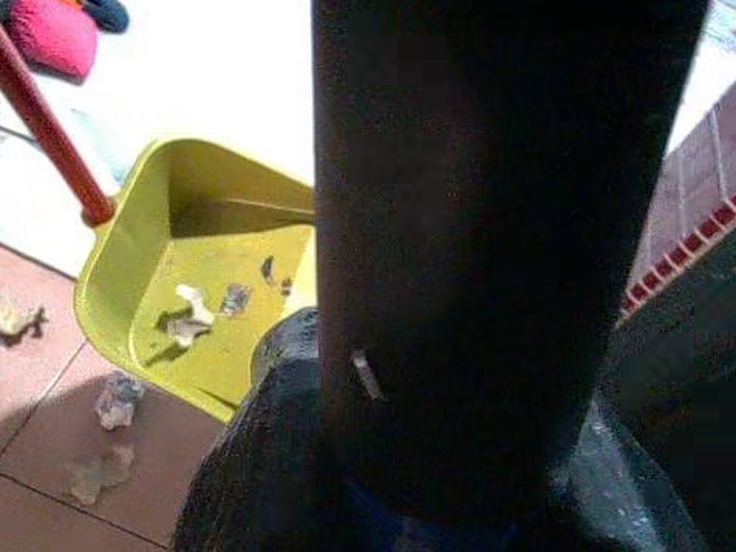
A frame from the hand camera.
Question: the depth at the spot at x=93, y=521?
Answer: 737 millimetres.

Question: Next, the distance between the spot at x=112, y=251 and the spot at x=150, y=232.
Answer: 65 millimetres.

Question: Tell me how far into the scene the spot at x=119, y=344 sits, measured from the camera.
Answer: 597 millimetres.

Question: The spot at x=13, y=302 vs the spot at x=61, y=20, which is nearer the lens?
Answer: The spot at x=13, y=302.

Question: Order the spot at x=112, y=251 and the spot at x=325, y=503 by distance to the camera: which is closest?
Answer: The spot at x=325, y=503.

